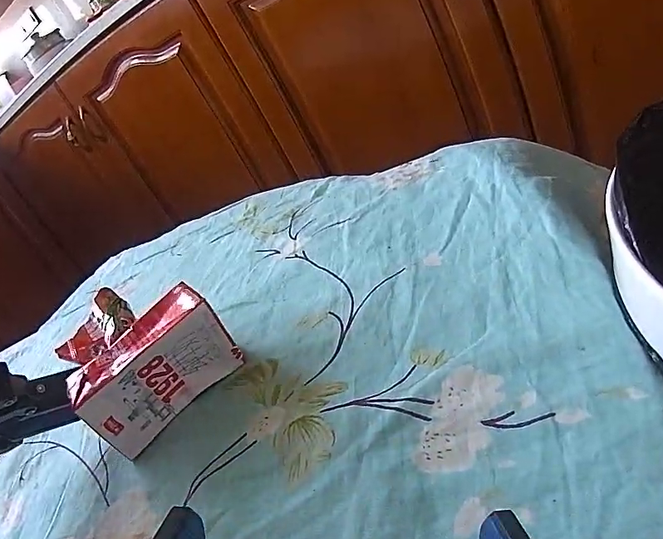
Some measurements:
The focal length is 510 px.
### Could you estimate how much farther the spot at pixel (2, 186) is from the camera than the spot at pixel (611, 35)? [cm]
70.5cm.

### How far is it from the spot at pixel (2, 186) over to the spot at pixel (611, 35)? [cm]
154.0cm.

### depth of the spot at pixel (565, 71)
[cm]
67.2cm.

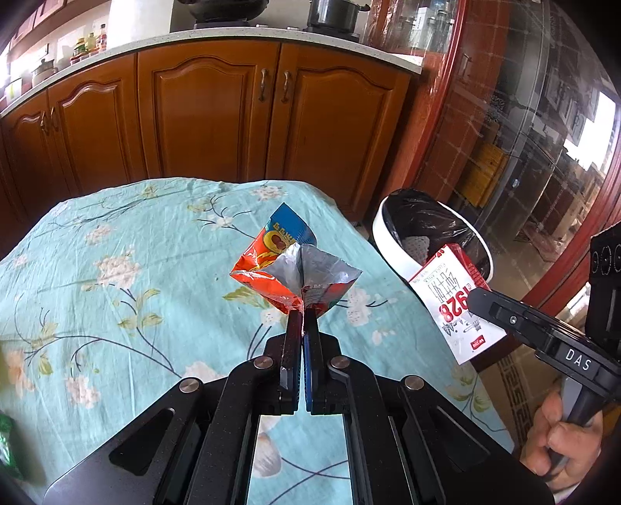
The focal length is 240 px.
### Could you estimate how much farther the spot at pixel (341, 200) is from the camera than the spot at pixel (339, 358)? [cm]
89.5cm.

### How far is it from the spot at pixel (118, 390) over to the spot at pixel (341, 200)? [cm]
96.6cm.

### depth of the spot at pixel (493, 199)
[cm]
87.2cm.

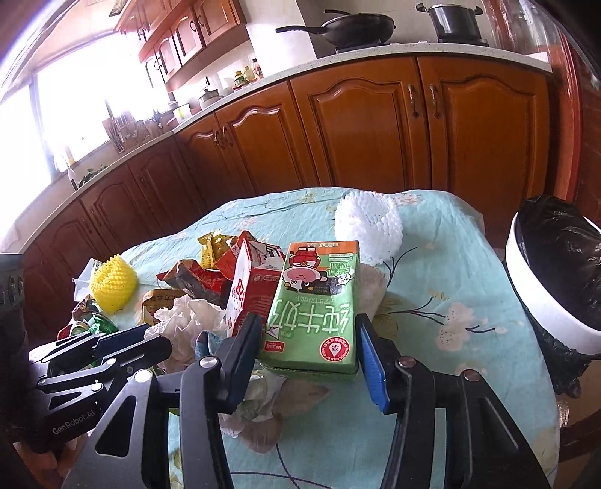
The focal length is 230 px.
### Could you estimate how much farther the spot at pixel (212, 269) is from the camera than the spot at pixel (364, 245)? [cm]
5.3cm.

### How far is it from the spot at pixel (414, 338) over to the spot at pixel (356, 435)? [cm]
8.5cm.

### depth of the spot at pixel (457, 329)
[cm]
14.8cm.

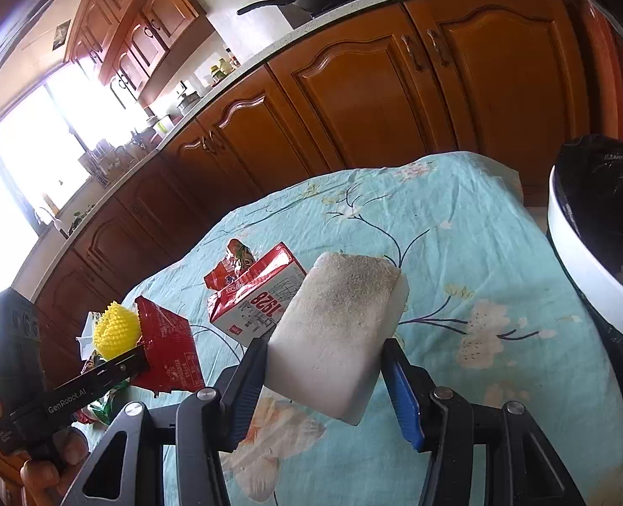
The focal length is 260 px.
### Could you estimate how much farther the spot at pixel (120, 178) is from the camera than the spot at pixel (270, 333)? [cm]
110.1cm.

### How far is it from the spot at pixel (270, 333) over to the spot at pixel (256, 357)? [cm]
11.7cm.

### depth of the spot at pixel (466, 267)
[cm]
16.0cm.

